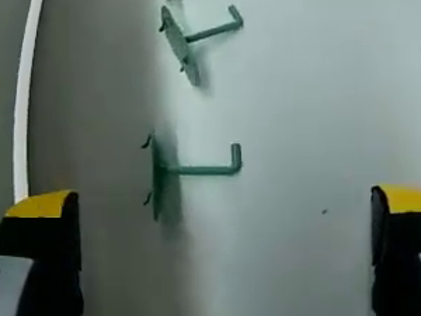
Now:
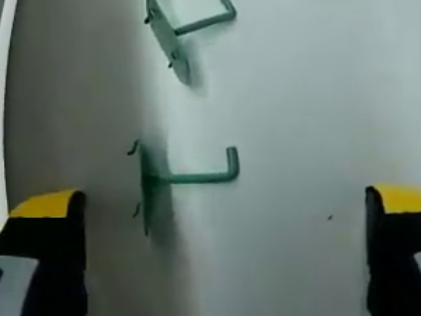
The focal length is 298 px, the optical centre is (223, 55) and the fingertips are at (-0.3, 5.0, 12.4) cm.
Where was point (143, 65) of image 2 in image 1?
[158, 70]
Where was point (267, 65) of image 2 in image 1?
[270, 70]
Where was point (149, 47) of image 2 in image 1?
[163, 53]
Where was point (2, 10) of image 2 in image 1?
[26, 18]
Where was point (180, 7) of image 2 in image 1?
[191, 17]
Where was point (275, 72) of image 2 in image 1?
[278, 76]
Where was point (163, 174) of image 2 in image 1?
[173, 165]
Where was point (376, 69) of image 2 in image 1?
[376, 76]
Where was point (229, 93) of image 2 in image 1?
[235, 95]
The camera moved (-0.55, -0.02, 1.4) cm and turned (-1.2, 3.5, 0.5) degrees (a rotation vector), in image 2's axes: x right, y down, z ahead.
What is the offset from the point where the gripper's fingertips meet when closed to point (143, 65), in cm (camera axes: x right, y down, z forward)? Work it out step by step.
Same point in image 1: (158, 70)
Lens distortion: small
Corrected for the turn = (158, 70) rotated by (1.2, -3.5, -0.5) degrees = (139, 65)
Disparity in x = 139 - 143 = -4 px, too small to triangulate
Depth by eye ≈ 14.3 cm
Right of the camera = (x - centre x) * depth / focal length = (143 - 223) * 14.3 / 298 = -3.8 cm
Down from the camera = (y - centre y) * depth / focal length = (65 - 55) * 14.3 / 298 = 0.5 cm
Offset = (right, down, depth) - fingertips = (-3.8, 0.5, 14.3) - (-0.3, 5.0, 12.4) = (-3.5, -4.5, 1.9) cm
Between the fingers? no
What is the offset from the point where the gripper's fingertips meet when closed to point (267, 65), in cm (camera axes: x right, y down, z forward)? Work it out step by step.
Same point in image 1: (270, 70)
Lens distortion: small
Corrected for the turn = (270, 70) rotated by (1.2, -3.5, -0.5) degrees = (252, 63)
Disparity in x = 252 - 267 = -15 px
Pixels from centre = 252 - 223 = 29 px
Depth = (focal length * move right - pixels from centre * move ahead) / disparity = (298 * (-0.55) - 29 * 1.4) / (-15) = (-163.9 - 40.6) / (-15) = -204.5 / (-15) = 13.6 cm
Right of the camera = (x - centre x) * depth / focal length = (267 - 223) * 13.6 / 298 = 2.0 cm
Down from the camera = (y - centre y) * depth / focal length = (65 - 55) * 13.6 / 298 = 0.5 cm
Offset = (right, down, depth) - fingertips = (2.0, 0.5, 13.6) - (-0.3, 5.0, 12.4) = (2.3, -4.5, 1.2) cm
Between the fingers? no
